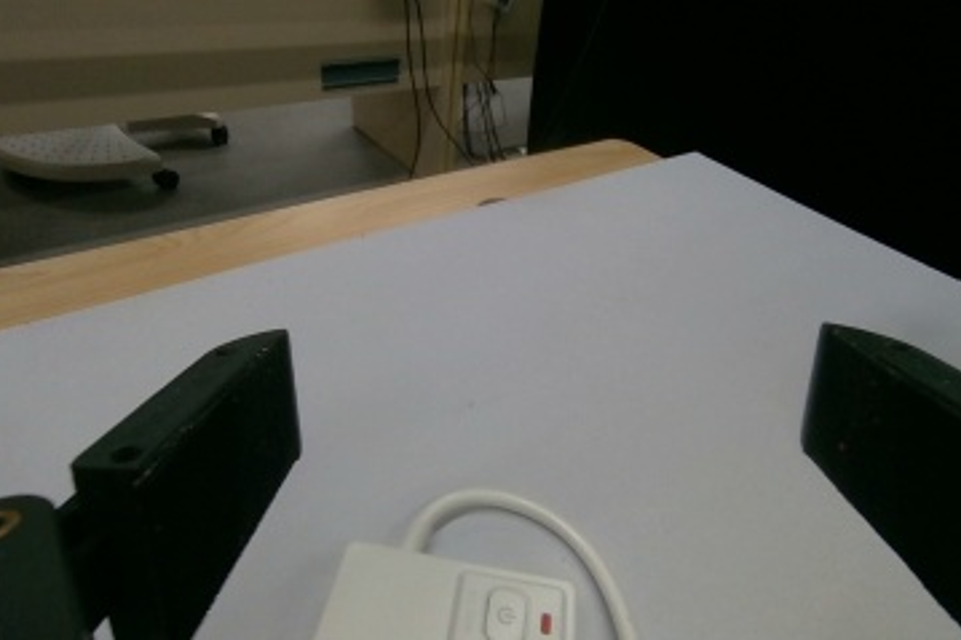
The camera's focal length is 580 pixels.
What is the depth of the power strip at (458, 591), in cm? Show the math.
True size ≈ 8.4 cm
Edges: (333, 591), (574, 591)
Apparent size = 574 - 333 = 241 px
Depth = focal length · true size / apparent size = 580 · 8.4 / 241 = 20.2 cm
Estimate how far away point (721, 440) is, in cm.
30.4
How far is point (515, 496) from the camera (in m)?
0.256
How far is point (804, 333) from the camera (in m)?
0.387
